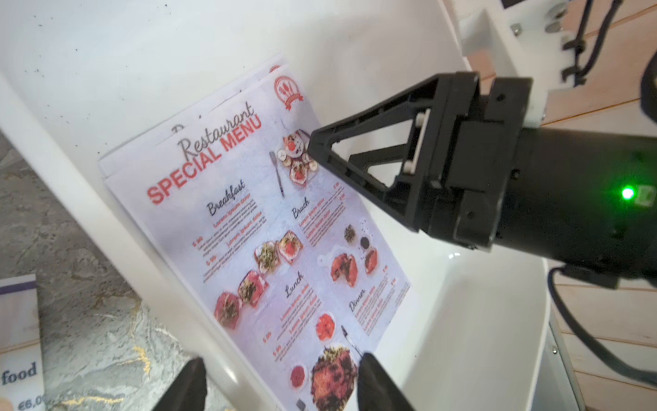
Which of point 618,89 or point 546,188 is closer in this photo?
point 546,188

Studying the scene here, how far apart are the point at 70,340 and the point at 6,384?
24 mm

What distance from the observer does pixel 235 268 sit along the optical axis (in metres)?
0.173

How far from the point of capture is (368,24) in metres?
0.241

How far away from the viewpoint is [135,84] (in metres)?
0.141

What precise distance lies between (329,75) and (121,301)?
193 mm

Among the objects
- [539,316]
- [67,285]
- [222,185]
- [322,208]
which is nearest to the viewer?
[67,285]

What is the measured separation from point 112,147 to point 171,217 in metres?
0.042

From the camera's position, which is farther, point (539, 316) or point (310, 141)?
point (539, 316)

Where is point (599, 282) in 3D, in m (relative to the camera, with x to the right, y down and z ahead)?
(0.110, 0.029, 0.149)

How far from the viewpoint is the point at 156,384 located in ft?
0.475

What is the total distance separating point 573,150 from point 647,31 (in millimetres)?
283

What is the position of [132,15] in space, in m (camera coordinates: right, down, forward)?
(-0.099, -0.090, 0.140)

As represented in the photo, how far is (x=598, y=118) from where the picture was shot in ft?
1.206

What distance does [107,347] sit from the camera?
13.1 centimetres

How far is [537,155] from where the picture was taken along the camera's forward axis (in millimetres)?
147

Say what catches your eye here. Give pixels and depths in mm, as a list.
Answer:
- white tray (134, 4): 141 mm

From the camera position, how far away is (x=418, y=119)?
0.510ft
